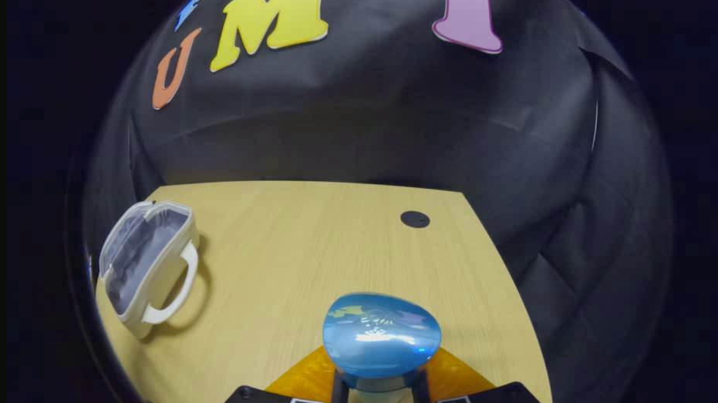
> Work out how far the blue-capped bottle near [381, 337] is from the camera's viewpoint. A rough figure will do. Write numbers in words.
Eight centimetres.
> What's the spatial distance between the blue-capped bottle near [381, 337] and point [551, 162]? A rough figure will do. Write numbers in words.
Sixty-three centimetres.
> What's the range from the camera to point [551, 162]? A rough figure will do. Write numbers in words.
Forty-three centimetres.
